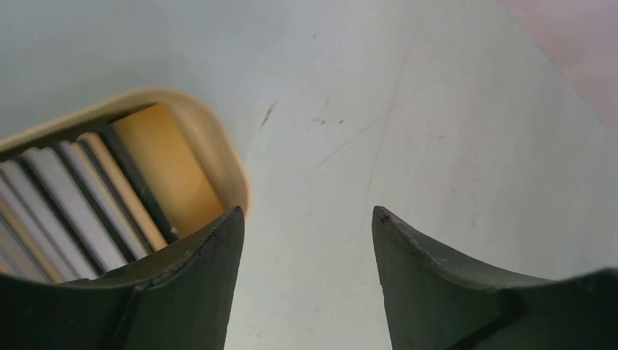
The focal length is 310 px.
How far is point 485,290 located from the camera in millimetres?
53

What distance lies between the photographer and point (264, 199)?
0.243 meters

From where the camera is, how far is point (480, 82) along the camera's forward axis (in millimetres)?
363

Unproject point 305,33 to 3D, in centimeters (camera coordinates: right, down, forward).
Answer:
(-0.4, -11.5, 25.2)

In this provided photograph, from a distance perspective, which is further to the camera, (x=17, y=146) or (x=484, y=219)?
(x=484, y=219)

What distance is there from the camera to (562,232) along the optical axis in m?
0.479

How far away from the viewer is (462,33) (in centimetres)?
34.4

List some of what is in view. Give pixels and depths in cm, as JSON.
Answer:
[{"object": "credit cards", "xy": [80, 204], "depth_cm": 16.5}, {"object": "yellow tray", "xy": [229, 171], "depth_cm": 22.7}]

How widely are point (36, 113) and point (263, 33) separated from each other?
0.498ft

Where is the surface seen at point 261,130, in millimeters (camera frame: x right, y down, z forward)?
(-38, -35, 238)

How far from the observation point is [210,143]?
0.219 meters

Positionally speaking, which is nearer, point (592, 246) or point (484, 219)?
point (484, 219)

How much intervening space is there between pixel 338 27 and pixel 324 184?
0.441 feet

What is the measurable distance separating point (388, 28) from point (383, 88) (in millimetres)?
57

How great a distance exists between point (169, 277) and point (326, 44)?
0.237 m

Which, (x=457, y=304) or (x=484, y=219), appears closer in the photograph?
(x=457, y=304)

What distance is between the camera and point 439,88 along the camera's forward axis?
0.331 metres

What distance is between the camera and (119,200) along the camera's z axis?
0.567 feet
